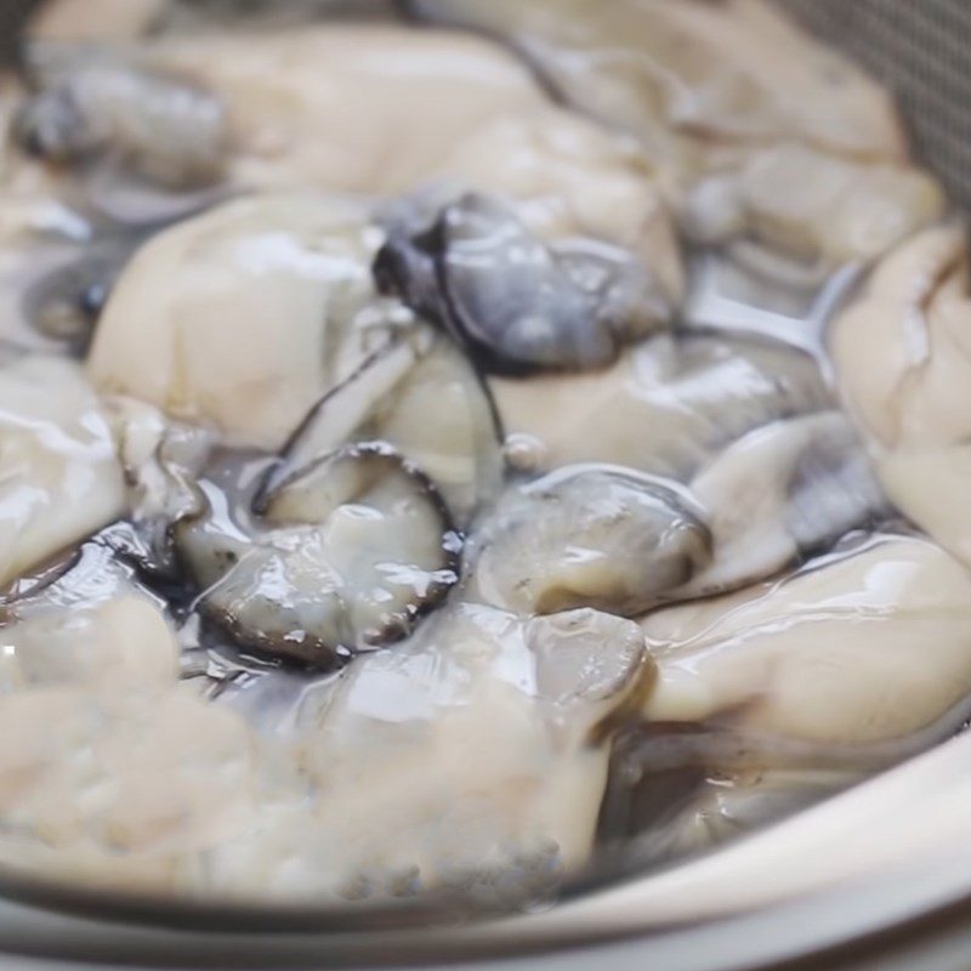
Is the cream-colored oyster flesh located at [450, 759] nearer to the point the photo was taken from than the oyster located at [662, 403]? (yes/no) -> yes
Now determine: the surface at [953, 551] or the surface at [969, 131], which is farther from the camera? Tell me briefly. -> The surface at [969, 131] sits farther back.
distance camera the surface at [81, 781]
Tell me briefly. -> The camera is 0.244 metres from the surface at [81, 781].
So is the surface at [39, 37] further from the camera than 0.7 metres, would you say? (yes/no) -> no
